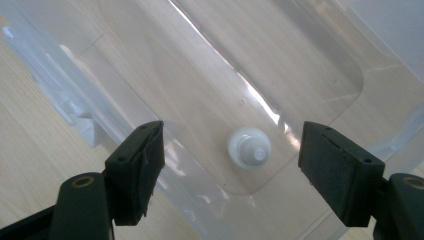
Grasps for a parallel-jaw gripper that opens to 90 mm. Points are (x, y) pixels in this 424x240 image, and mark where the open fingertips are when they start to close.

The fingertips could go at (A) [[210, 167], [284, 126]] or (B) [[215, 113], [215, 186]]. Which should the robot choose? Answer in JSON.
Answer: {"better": "A", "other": "slips"}

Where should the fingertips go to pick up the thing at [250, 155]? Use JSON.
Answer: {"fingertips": [[229, 172], [262, 120]]}

